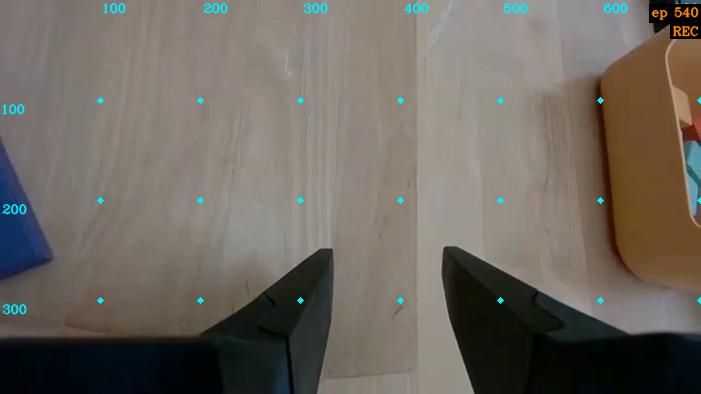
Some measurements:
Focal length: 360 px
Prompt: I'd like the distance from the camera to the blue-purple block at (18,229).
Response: about 10.7 centimetres

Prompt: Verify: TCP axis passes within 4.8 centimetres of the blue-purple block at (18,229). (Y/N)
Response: N

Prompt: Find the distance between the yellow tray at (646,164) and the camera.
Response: about 24.2 centimetres

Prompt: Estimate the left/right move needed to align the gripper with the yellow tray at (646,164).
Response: right: 19.1 centimetres

